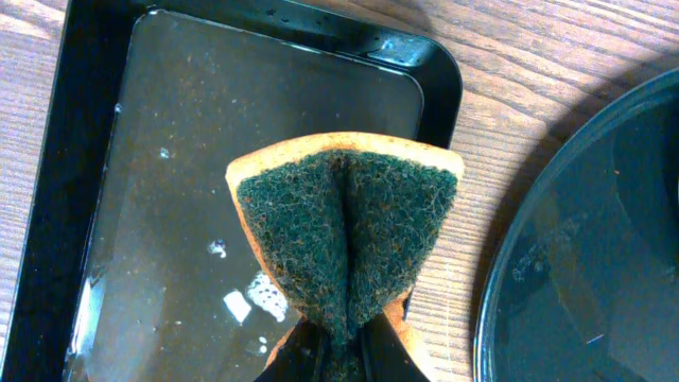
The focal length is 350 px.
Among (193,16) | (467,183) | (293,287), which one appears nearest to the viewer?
(293,287)

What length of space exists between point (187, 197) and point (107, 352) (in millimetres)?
105

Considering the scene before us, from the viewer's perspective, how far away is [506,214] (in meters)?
0.223

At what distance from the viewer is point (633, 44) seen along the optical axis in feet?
0.727

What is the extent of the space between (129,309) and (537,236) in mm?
256

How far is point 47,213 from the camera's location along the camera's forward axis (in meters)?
0.159

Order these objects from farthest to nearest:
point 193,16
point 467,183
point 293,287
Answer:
point 467,183
point 193,16
point 293,287

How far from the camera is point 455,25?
0.688ft

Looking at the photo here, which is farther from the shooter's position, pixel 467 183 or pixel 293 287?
pixel 467 183

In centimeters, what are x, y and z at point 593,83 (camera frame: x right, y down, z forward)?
(16.2, -7.0, 22.1)

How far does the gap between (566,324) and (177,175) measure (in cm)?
26.6

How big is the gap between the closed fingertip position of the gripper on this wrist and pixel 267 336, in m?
0.138

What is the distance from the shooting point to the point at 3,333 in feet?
0.652

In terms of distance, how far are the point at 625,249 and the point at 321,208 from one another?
9.79 inches

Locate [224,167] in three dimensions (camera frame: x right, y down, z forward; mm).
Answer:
(-69, -14, 201)

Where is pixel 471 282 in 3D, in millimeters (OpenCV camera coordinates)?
(84, 60, 225)

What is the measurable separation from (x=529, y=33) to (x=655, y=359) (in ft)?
0.783

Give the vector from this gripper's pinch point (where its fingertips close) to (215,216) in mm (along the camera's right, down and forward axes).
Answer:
(-74, -19, 108)

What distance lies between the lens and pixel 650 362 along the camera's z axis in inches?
9.35

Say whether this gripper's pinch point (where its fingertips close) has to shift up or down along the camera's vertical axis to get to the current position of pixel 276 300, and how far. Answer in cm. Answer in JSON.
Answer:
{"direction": "down", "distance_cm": 3.3}

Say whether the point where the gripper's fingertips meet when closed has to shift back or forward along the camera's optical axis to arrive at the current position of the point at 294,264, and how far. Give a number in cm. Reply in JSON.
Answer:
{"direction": "back", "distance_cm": 2.0}

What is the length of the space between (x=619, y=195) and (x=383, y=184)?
22.7 centimetres

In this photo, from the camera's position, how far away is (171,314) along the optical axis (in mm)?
205

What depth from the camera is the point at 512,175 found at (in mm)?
221

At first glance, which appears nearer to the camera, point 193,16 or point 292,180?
point 292,180

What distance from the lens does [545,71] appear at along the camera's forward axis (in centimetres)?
21.8
